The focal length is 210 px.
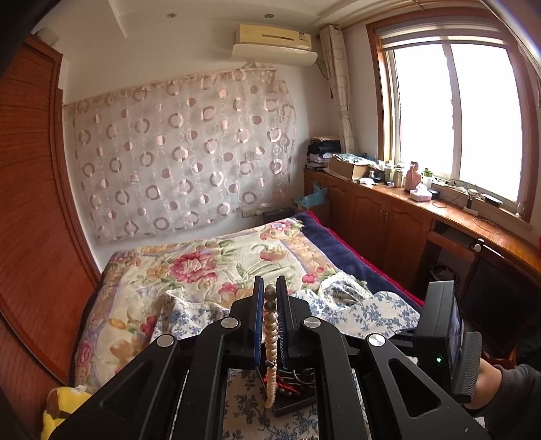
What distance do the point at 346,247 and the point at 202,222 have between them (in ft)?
4.753

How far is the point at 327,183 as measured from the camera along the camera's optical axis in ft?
6.411

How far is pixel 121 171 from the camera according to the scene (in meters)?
1.518

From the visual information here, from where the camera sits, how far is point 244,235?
1387 millimetres

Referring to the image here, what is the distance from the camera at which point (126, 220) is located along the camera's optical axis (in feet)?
5.580

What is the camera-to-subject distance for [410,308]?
401 millimetres

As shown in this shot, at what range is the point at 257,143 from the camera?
6.383ft

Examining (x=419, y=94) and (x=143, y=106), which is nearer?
(x=419, y=94)

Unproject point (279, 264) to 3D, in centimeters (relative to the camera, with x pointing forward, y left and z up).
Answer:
(109.9, -4.7, -18.0)

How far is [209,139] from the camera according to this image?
1760mm

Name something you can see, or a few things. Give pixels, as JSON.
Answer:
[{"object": "white pearl necklace", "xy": [270, 333]}]

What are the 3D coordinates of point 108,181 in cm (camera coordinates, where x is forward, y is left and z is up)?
(149.0, 153.2, 45.8)

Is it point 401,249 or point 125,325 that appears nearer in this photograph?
point 125,325

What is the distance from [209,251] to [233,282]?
1.110 feet

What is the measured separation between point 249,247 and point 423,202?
120.9 centimetres

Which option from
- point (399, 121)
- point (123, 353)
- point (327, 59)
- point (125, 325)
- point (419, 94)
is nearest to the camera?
point (123, 353)

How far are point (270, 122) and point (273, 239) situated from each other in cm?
127.0

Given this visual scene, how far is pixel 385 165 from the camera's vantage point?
64.28 inches
